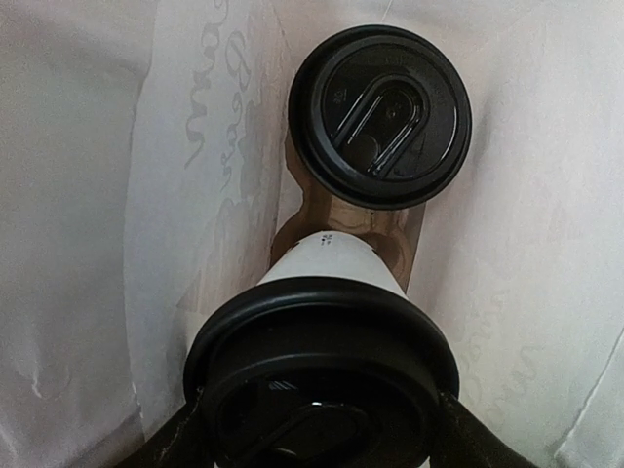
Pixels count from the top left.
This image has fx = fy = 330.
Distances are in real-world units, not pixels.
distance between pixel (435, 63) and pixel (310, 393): 16.4 centimetres
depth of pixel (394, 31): 14.8 centimetres
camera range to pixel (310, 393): 7.4 centimetres
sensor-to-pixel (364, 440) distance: 7.7 centimetres
